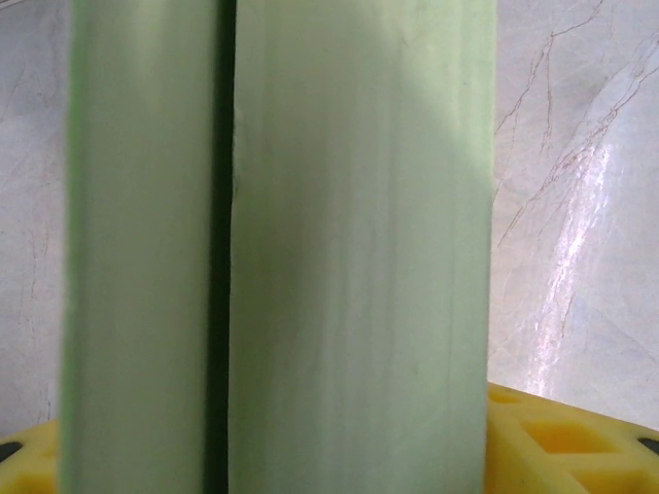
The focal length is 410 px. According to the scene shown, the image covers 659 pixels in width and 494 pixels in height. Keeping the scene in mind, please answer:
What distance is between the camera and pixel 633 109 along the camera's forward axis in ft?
0.50

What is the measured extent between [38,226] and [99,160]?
0.16 metres

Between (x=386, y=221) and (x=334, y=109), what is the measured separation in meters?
0.02

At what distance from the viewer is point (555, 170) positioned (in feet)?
0.51

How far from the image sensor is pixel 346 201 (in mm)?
61

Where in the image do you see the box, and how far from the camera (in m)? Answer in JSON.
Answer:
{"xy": [350, 247], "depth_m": 0.061}

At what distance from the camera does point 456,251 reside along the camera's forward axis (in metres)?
0.06

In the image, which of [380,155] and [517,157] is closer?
[380,155]

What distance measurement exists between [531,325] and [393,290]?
120mm

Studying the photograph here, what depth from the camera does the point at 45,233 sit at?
0.17m

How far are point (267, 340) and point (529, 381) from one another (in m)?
0.14

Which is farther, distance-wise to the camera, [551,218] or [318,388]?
[551,218]

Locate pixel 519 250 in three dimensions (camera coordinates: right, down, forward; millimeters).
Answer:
(76, 1, 157)

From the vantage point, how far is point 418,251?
62 millimetres

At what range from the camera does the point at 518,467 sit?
0.06 m

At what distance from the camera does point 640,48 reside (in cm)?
15.3

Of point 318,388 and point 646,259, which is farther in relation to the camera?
point 646,259

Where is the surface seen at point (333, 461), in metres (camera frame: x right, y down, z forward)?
(0.001, 0.032, 0.061)
